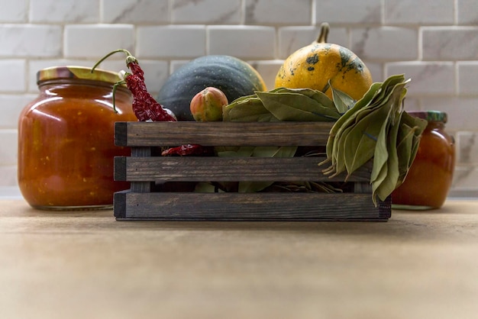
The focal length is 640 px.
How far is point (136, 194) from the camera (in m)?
0.56
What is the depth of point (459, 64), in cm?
77.9
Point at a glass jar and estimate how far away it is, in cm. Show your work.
Location: (72, 140)
Edges: (59, 208), (85, 68)
Size in pixels = √((85 - 59)² + (208 - 68)²) = 142 px
Real size ≈ 14.1 cm
Depth = focal length × real size / size in pixels = 640 × 14.1 / 142 = 63.5 cm
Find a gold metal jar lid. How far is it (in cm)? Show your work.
Location: (76, 74)
Edges: (37, 72), (118, 75)
Size in pixels = √((118 - 37)² + (75 - 72)²) = 81 px
Real size ≈ 8.1 cm
Depth = focal length × real size / size in pixels = 640 × 8.1 / 81 = 64.0 cm
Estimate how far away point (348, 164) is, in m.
0.54
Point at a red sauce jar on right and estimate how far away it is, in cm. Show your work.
Location: (428, 167)
Edges: (417, 209), (443, 112)
Size in pixels = √((443 - 417)² + (209 - 112)²) = 100 px
Real size ≈ 10.4 cm
Depth = focal length × real size / size in pixels = 640 × 10.4 / 100 = 66.6 cm
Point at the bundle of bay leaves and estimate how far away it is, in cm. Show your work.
Location: (346, 134)
Edges: (224, 119), (419, 136)
Size in pixels = √((419 - 224)² + (136 - 119)²) = 196 px
Real size ≈ 16.6 cm
Depth = focal length × real size / size in pixels = 640 × 16.6 / 196 = 54.2 cm
